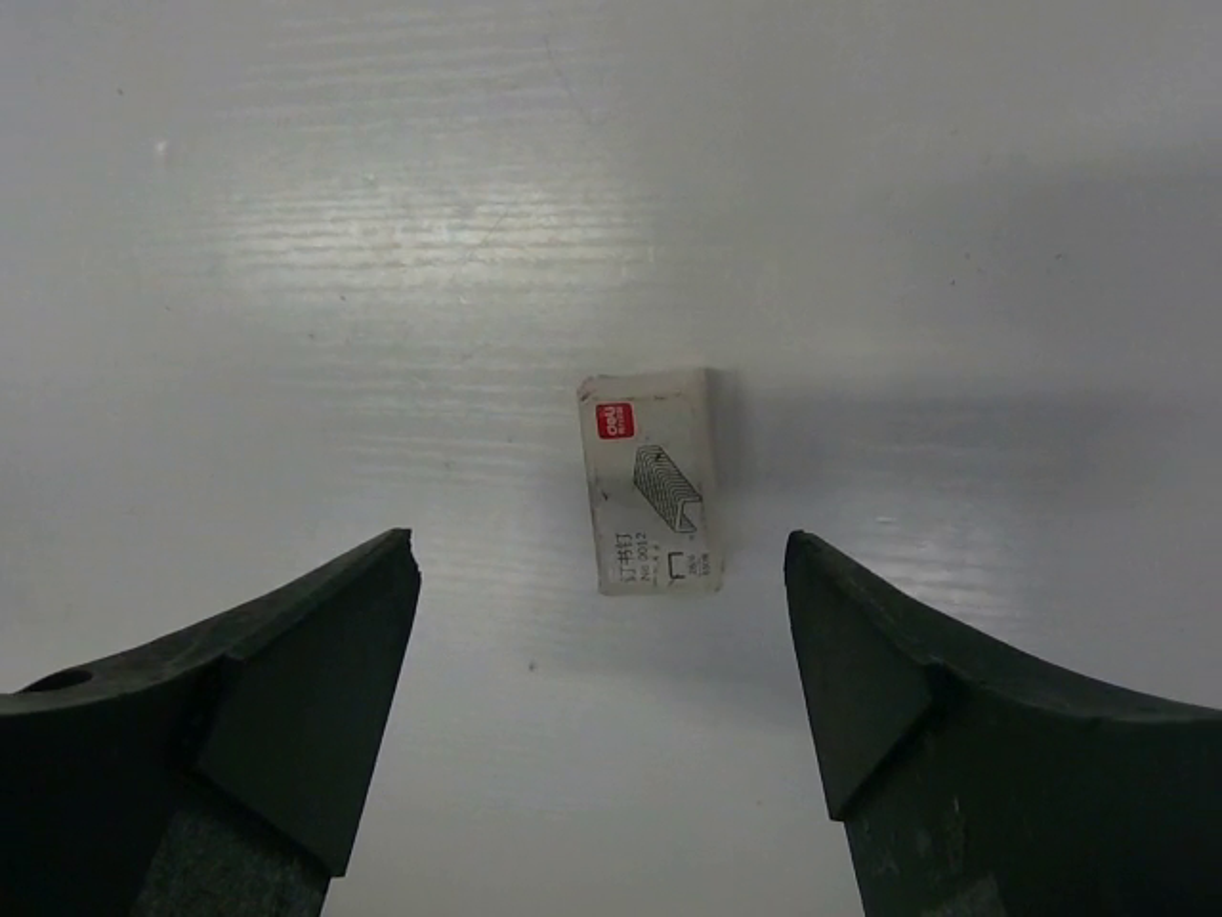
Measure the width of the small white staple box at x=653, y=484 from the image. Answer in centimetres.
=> Approx. 3.0 cm
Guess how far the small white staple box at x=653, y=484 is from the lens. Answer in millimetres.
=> Approx. 178 mm
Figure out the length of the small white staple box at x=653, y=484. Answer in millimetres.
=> Approx. 54 mm
